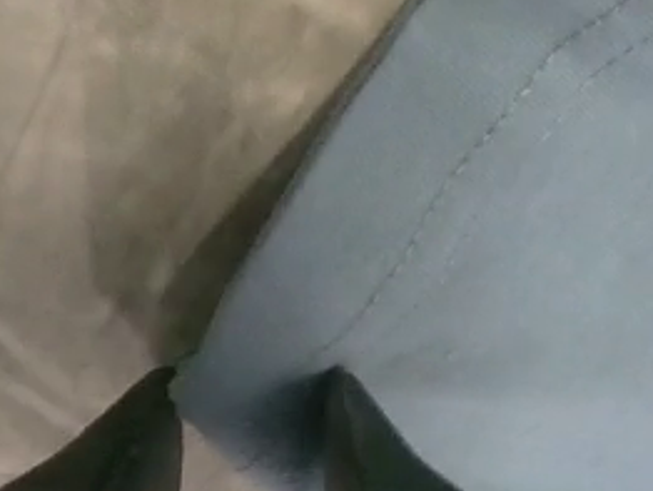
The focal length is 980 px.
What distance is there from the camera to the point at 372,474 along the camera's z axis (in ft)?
0.33

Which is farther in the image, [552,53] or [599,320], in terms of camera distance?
[599,320]

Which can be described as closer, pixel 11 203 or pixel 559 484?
pixel 11 203

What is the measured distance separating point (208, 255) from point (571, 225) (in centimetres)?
5.1

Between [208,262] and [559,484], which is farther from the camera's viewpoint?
[559,484]

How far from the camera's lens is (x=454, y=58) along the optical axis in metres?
0.12

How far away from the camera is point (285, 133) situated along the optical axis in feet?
0.43

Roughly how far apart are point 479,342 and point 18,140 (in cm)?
7.1

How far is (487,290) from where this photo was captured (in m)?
0.14

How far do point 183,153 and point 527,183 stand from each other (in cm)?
4.6

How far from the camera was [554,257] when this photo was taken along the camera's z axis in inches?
5.45

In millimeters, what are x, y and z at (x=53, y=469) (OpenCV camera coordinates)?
(-29, 23, 101)

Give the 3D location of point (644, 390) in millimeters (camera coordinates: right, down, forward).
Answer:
(49, 22, 152)

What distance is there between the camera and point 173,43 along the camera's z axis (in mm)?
122

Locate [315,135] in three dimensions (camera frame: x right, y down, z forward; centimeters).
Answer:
(-0.2, -1.4, 13.0)

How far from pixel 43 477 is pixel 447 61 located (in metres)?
0.07

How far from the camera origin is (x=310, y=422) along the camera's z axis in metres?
0.15

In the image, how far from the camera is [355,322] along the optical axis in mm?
141

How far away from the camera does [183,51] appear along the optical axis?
12.3 centimetres

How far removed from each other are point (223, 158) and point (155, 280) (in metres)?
0.02
